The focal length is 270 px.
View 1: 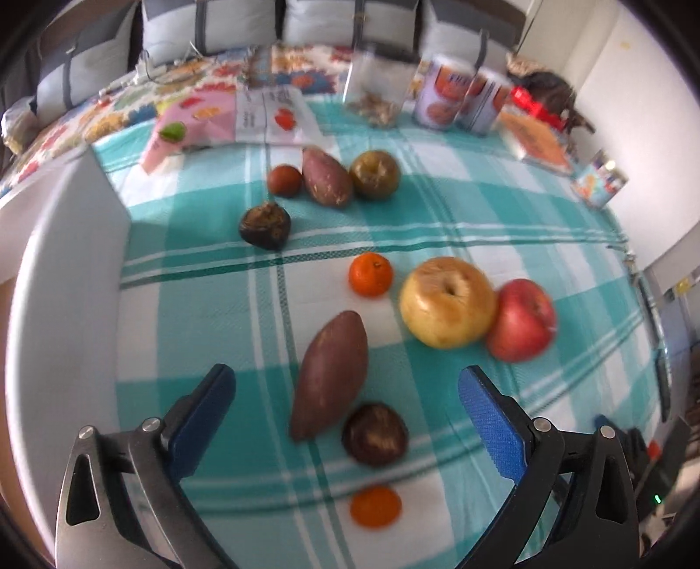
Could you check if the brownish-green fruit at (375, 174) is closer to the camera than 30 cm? Yes.
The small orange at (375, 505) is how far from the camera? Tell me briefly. Roughly 12.0 cm from the viewpoint.
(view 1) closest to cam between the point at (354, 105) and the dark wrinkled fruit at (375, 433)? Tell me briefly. The dark wrinkled fruit at (375, 433) is closer to the camera.
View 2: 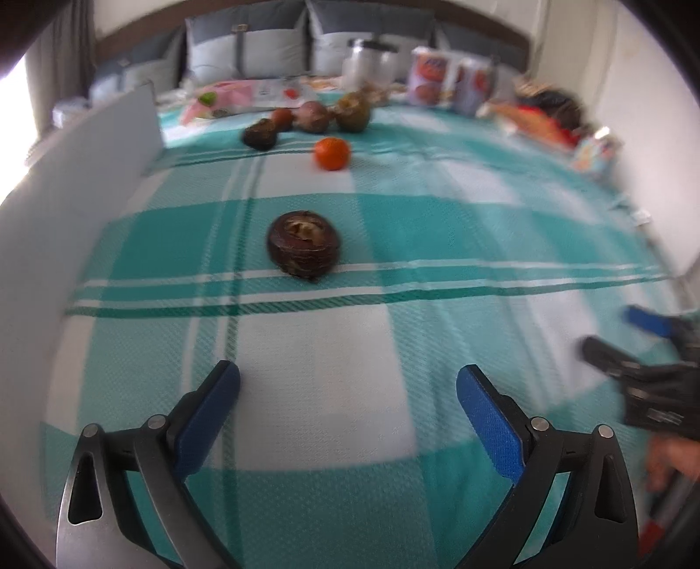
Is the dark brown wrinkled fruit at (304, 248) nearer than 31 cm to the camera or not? Yes.
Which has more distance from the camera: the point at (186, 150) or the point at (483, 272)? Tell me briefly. It would be the point at (186, 150).
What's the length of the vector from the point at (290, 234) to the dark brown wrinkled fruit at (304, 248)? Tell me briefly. ~1.2 cm
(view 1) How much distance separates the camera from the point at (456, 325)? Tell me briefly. 15.5 cm.
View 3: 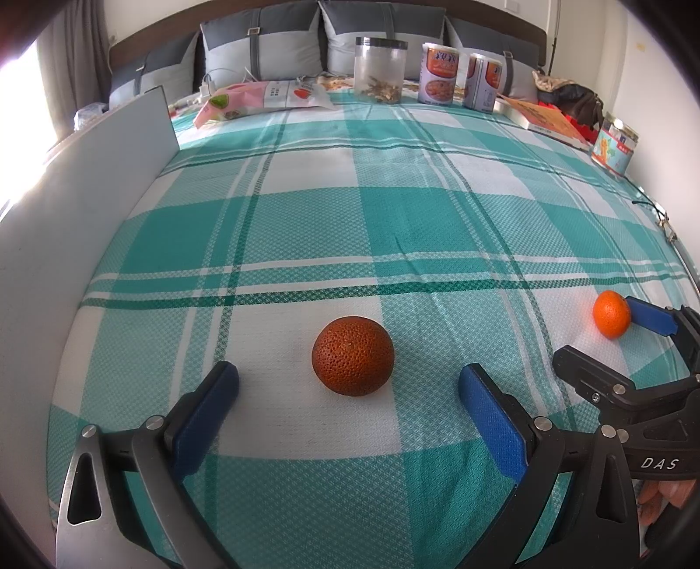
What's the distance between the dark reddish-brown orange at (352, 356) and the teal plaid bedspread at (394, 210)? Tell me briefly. Around 11.8 cm, point to point.
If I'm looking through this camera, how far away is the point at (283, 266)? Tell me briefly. The depth is 14.8 cm.
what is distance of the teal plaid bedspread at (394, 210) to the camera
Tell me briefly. I'd estimate 17.7 cm.
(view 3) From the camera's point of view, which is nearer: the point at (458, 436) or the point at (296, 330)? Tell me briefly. The point at (458, 436) is closer to the camera.
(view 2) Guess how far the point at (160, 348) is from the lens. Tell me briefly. Its depth is about 11.2 cm.
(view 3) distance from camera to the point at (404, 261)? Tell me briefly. 14.9 cm.
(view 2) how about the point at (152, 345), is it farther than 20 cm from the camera No.
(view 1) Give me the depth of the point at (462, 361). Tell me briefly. I'd estimate 19.2 cm.
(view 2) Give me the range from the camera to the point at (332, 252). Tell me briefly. Close to 13.9 cm.
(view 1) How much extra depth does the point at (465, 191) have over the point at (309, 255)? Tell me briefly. By about 7.5 cm.
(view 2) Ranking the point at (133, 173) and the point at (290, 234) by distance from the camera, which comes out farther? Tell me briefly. The farther one is the point at (133, 173).
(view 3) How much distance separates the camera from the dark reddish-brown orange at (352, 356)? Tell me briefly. Somewhere near 9.3 cm.
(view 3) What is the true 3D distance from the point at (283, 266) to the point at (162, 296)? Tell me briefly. Around 7.9 cm, point to point.
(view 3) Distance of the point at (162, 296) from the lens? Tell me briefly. Roughly 13.5 cm from the viewpoint.
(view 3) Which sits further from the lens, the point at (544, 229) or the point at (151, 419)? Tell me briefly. That would be the point at (544, 229).
